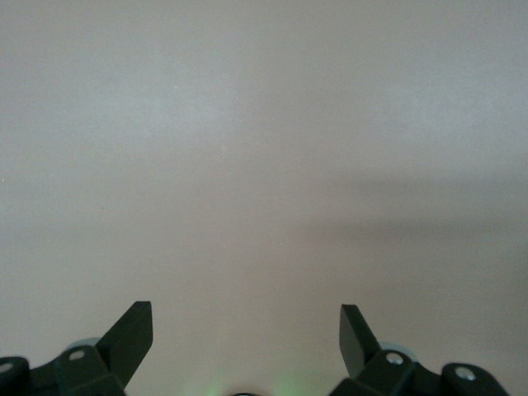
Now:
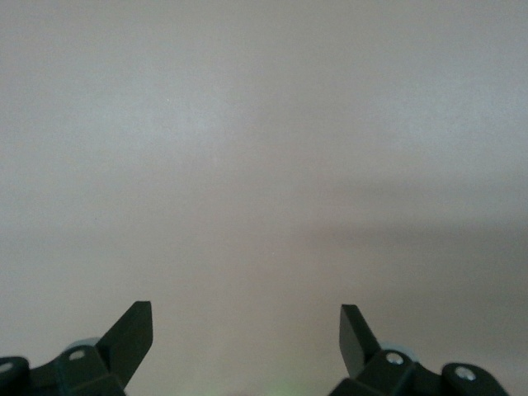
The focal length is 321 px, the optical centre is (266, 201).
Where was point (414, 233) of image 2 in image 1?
[423, 224]
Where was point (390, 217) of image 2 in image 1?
[399, 207]
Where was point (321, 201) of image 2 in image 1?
[330, 191]
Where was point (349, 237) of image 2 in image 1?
[357, 227]
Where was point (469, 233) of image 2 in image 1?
[478, 224]
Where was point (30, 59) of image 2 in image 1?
[36, 45]
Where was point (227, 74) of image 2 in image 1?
[236, 61]
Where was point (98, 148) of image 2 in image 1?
[105, 136]
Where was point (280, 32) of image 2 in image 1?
[291, 18]
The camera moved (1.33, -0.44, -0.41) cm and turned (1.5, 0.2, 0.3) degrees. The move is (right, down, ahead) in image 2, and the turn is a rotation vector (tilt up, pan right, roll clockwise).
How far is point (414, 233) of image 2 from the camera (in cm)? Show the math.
Same point in image 1: (423, 224)
Lens distortion: small
With the camera's turn undone = (423, 224) rotated by (-1.5, -0.2, -0.3) degrees = (422, 232)
Shift in x = 422 - 414 = 8 px, too small to triangulate
Depth by eye: about 61.2 cm
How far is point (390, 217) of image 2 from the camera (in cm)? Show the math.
Same point in image 1: (399, 207)
Lens distortion: small
With the camera's turn undone = (399, 207) rotated by (-1.5, -0.2, -0.3) degrees = (398, 215)
Shift in x = 398 - 390 = 8 px, too small to triangulate
Depth by eye: about 60.9 cm
